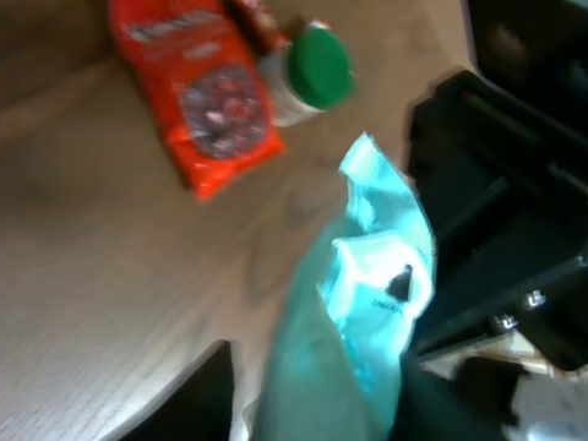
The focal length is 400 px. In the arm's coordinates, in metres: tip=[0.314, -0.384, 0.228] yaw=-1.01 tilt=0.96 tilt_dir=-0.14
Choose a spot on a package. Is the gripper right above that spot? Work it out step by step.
Package: pixel (184, 50)
Spot straight below the gripper: (299, 361)
Gap right in the picture ≈ 0.046 m, after correcting for the viewing angle (in raw pixels, the point is left of the landing spot)
Gap up in the picture ≈ 0.204 m
Picture right, in the arm's axes = (cos(yaw), sin(yaw)) = (cos(-1.01), sin(-1.01)) = (0.532, -0.847)
Picture up, in the arm's axes = (-sin(yaw), cos(yaw)) = (0.847, 0.532)
Move = gap right * picture right + gap up * picture up = 0.046 * (0.532, -0.847) + 0.204 * (0.847, 0.532) = (0.197, 0.070) m
Target = tip + move = (0.314, -0.384) + (0.197, 0.070) = (0.511, -0.314) m
Length of the move = sqrt(0.197^2 + 0.070^2) = 0.209 m
Lined up (within 0.02 m)? 0.209 >= 0.02, so no
